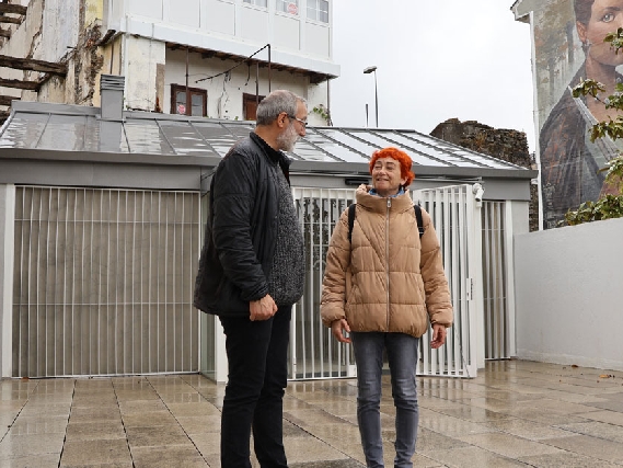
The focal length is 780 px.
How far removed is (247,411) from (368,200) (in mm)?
1290

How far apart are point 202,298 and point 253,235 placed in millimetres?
387

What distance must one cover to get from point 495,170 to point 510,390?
13.3 feet

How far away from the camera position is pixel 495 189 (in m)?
11.3

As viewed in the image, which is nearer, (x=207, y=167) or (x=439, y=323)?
(x=439, y=323)

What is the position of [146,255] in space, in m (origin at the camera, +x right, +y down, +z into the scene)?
(-2.10, 0.28, 9.91)

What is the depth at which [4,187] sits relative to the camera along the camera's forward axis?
9409 millimetres

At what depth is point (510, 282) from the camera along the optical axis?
11513mm

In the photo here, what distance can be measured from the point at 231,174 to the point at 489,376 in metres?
6.59

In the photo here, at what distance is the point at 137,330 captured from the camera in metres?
9.85

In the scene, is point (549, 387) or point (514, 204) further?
point (514, 204)

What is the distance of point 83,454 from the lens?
5053 millimetres

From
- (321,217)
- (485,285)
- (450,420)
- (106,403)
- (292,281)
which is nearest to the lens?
(292,281)

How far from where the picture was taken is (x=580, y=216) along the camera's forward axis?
1166 centimetres

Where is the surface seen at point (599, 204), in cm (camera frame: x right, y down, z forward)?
(421, -43, 1134)

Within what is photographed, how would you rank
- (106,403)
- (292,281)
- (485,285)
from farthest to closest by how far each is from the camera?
1. (485,285)
2. (106,403)
3. (292,281)

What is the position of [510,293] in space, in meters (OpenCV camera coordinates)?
(2.95, 0.88, 11.51)

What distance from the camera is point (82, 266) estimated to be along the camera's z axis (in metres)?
9.67

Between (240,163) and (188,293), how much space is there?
658 centimetres

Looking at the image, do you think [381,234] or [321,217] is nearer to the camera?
[381,234]

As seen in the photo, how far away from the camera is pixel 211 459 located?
15.9 feet

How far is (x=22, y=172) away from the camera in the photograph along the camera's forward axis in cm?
942

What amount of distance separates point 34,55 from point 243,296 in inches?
997
